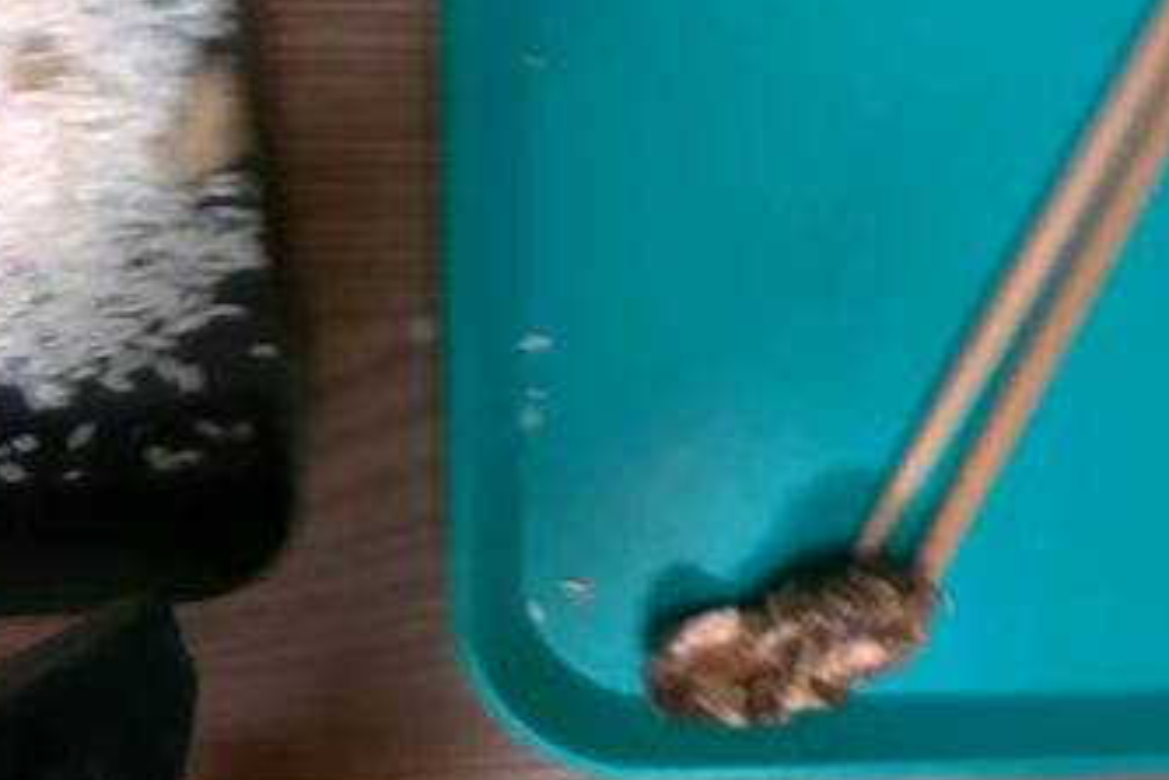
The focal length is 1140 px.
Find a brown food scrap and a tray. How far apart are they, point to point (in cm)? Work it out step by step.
Brown food scrap: at (201, 145), depth ≈ 23.7 cm
Tray: at (799, 5), depth ≈ 24.4 cm
Offset across the image ≈ 12.9 cm
Depth offset = 24.4 − 23.7 = 0.7 cm
Straight-line distance = √(offset across the image² + depth offset²) = √(12.9² + 0.7²) = 12.9 cm
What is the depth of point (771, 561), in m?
0.280
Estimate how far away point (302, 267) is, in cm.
25.1
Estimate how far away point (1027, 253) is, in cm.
26.4
